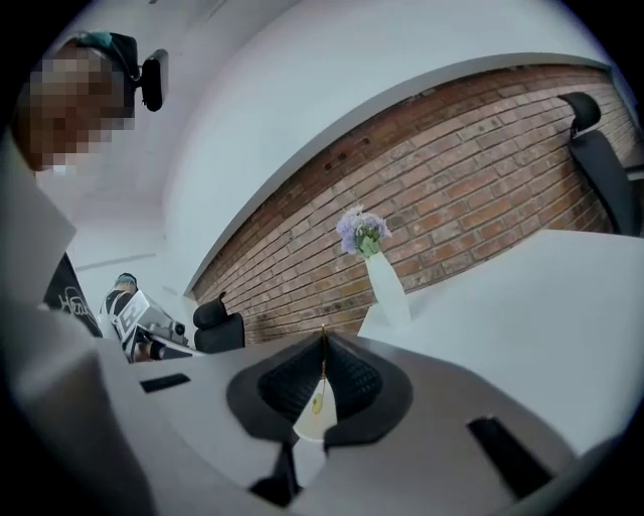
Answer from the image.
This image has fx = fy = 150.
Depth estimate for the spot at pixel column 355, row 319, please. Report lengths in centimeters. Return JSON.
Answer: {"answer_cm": 68.8}
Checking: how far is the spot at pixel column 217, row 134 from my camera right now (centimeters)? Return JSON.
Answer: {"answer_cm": 76.4}
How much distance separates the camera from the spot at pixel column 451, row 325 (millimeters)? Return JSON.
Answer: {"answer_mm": 277}
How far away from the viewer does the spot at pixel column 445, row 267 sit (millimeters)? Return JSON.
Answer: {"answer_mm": 481}
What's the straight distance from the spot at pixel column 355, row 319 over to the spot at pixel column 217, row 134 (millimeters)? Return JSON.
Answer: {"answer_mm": 1471}
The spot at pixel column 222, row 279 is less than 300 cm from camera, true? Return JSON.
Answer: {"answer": true}
